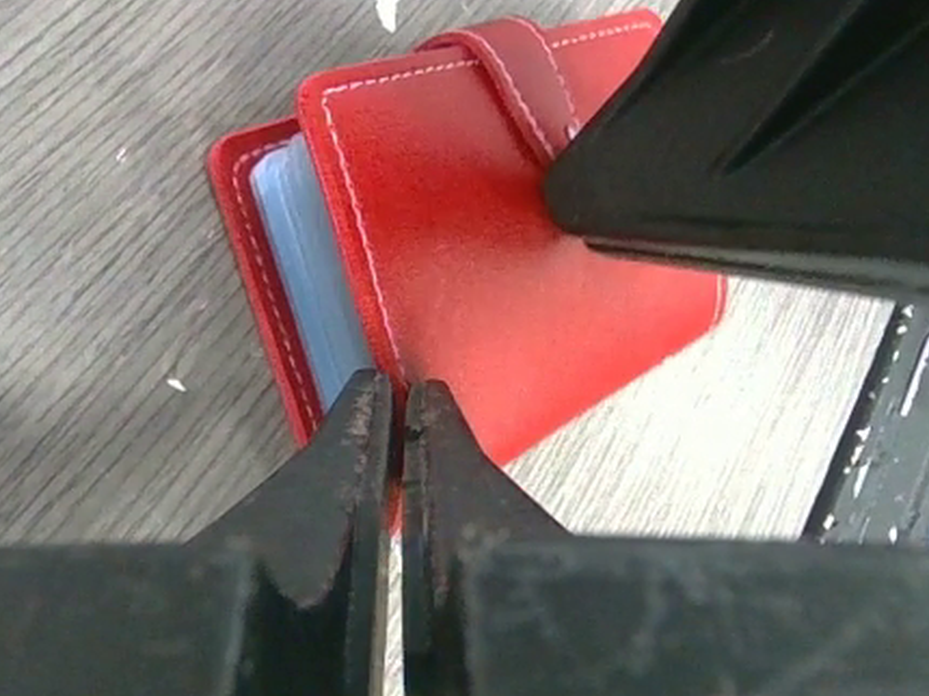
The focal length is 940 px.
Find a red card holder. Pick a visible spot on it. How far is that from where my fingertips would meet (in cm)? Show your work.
Where the fingertips would meet: pixel (390, 397), depth ≈ 14.9 cm
Red card holder: pixel (530, 320), depth ≈ 15.7 cm
Forward = object depth − fingertip depth = 15.7 − 14.9 = 0.8 cm
Right of the fingertips ≈ 2.3 cm
Down from the fingertips ≈ -1.2 cm
Straight-line distance = √(forward² + right² + down²) = √(0.8² + 2.3² + (-1.2)²) = 2.7 cm
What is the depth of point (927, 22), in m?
0.111
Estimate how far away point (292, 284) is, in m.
0.149
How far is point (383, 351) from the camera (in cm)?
14.1
